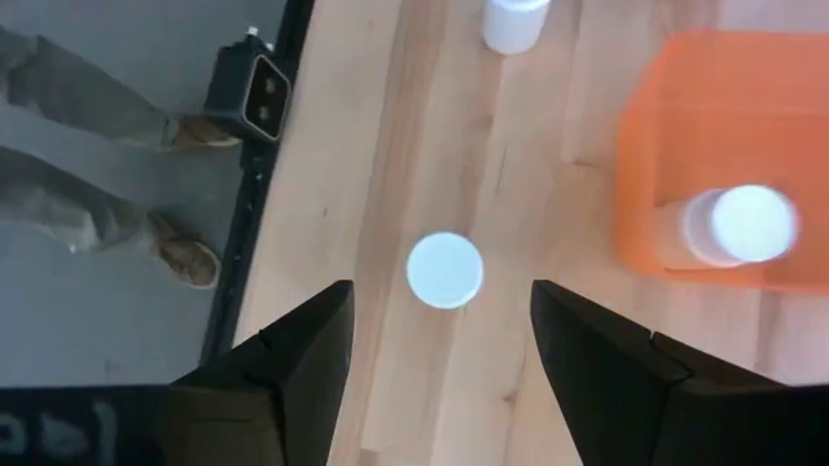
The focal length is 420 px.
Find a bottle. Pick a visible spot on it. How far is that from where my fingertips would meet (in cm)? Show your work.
Where the fingertips would meet: at (453, 304), depth ≈ 10.9 cm
Bottle: at (516, 22), depth ≈ 24.9 cm
Forward = object depth - fingertip depth = 24.9 - 10.9 = 14.0 cm
Right of the fingertips ≈ 5.1 cm
Down from the fingertips ≈ -14.3 cm
Total distance = √(forward² + right² + down²) = √(14.0² + 5.1² + (-14.3)²) = 20.7 cm
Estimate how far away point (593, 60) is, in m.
0.279
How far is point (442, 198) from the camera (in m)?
0.278
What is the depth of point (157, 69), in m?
1.183
